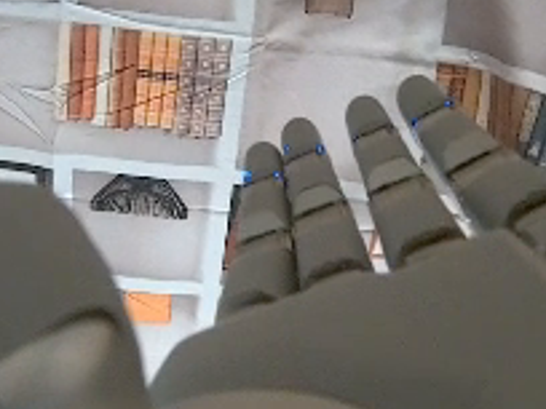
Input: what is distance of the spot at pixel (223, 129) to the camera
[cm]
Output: 67.2 cm
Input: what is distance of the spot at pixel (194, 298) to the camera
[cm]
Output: 75.0 cm
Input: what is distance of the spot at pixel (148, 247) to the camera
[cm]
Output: 72.0 cm
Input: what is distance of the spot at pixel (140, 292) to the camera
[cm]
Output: 74.2 cm
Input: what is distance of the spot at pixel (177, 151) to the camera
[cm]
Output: 67.7 cm
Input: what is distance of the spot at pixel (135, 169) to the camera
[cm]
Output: 68.1 cm
